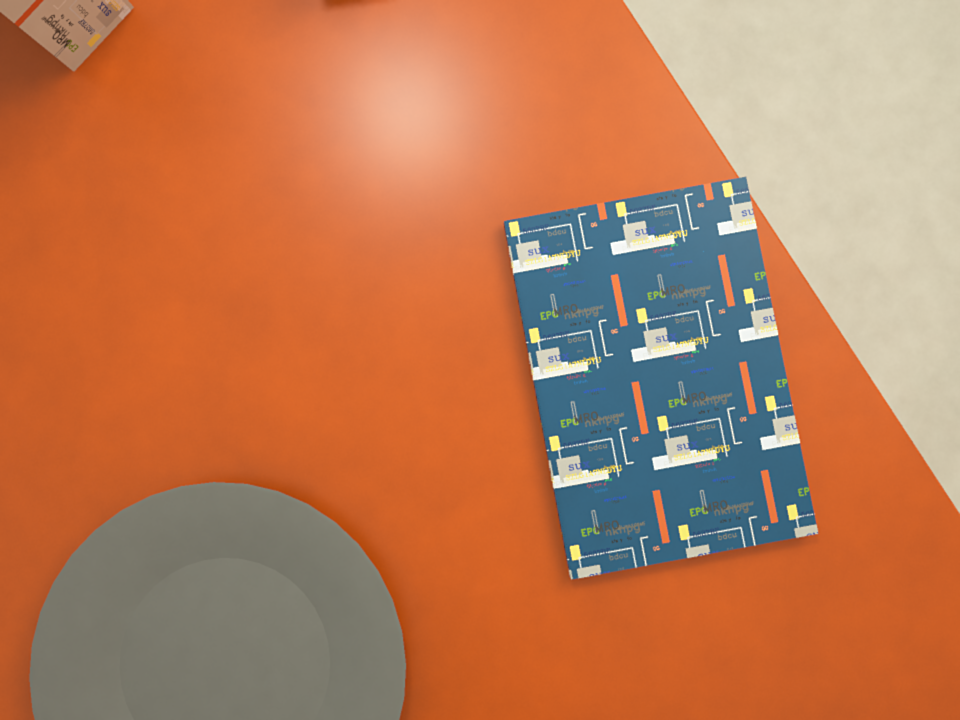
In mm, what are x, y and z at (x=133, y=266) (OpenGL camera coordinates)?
(-234, 63, -593)

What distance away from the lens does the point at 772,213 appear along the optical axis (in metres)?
1.354

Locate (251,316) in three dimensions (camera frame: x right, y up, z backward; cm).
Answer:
(-15.4, 2.9, -59.1)

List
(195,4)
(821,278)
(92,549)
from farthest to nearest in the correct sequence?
(821,278)
(195,4)
(92,549)

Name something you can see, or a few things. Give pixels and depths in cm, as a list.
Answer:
- book (659, 378): 57.7 cm

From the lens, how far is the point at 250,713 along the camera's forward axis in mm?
574

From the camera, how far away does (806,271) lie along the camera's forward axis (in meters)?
1.349

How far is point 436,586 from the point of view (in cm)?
58.2

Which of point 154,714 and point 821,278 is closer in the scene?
point 154,714

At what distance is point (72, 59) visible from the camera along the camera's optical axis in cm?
58.9

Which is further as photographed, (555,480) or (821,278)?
(821,278)

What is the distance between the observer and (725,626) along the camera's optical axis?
22.84 inches

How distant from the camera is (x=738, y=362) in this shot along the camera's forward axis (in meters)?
0.578

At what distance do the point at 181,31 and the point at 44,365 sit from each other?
245 mm

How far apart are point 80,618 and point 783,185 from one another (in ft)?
3.800

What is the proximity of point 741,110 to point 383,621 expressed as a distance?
1.079 m

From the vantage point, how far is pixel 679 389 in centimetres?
57.7

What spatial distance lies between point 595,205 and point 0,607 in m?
0.476
